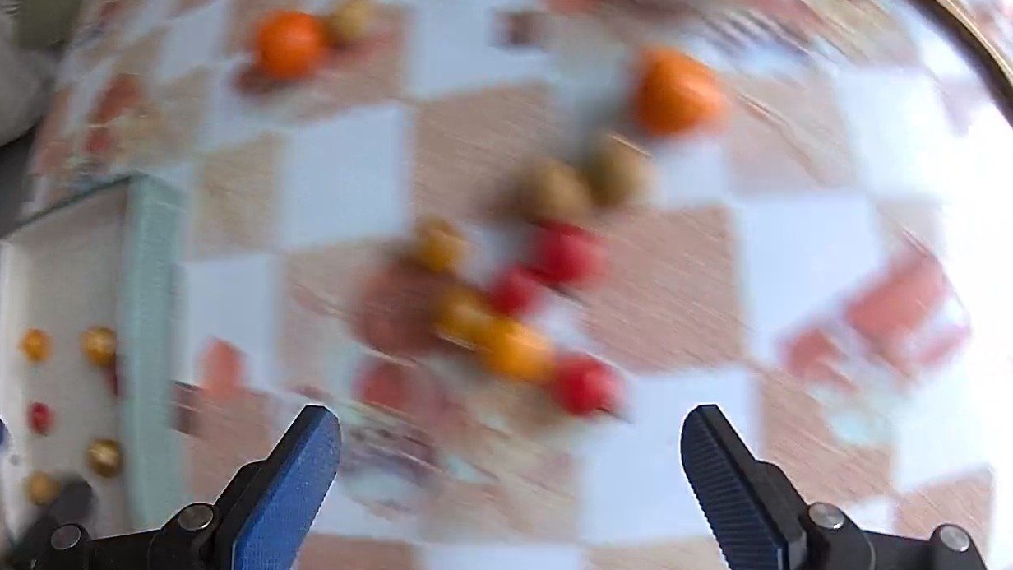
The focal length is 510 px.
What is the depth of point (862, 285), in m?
0.168
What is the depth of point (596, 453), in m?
0.177
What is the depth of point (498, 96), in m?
0.209
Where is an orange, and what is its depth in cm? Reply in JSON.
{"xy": [290, 39], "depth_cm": 20.6}
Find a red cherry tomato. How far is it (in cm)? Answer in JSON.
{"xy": [519, 287], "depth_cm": 17.6}
